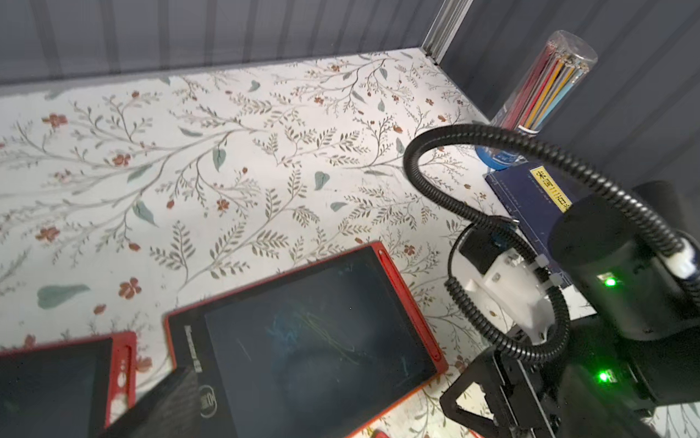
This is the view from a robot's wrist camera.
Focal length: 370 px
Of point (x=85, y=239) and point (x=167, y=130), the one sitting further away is point (x=167, y=130).
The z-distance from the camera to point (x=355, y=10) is 59.0 cm.
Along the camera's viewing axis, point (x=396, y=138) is 54.5 cm out.
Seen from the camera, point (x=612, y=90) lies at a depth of 54.8 cm.
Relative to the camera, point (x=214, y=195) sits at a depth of 39.7 cm.
